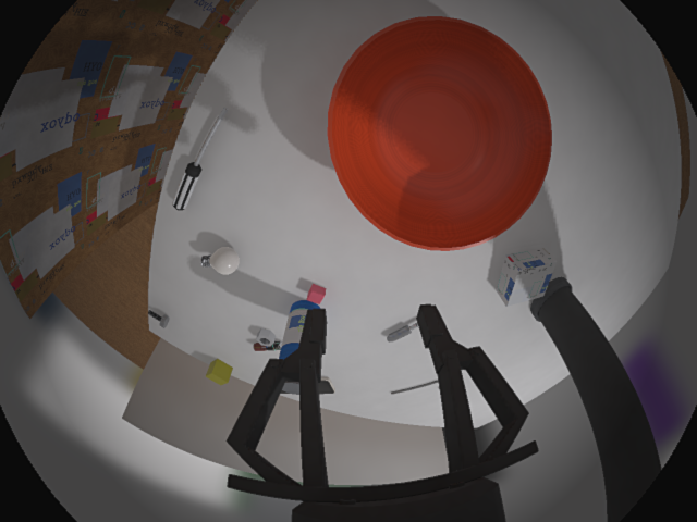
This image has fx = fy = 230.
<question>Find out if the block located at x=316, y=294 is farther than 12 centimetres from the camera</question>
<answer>Yes.</answer>
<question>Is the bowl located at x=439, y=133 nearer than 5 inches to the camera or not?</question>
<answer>No.</answer>
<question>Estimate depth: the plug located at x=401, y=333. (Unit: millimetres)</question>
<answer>The depth is 316 millimetres.</answer>
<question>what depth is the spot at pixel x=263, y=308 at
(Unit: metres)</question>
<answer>It's roughly 0.304 metres from the lens.</answer>
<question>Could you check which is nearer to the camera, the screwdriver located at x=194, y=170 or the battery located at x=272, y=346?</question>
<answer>That would be the screwdriver.</answer>
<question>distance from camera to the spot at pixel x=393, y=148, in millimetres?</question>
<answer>That's 187 millimetres.</answer>
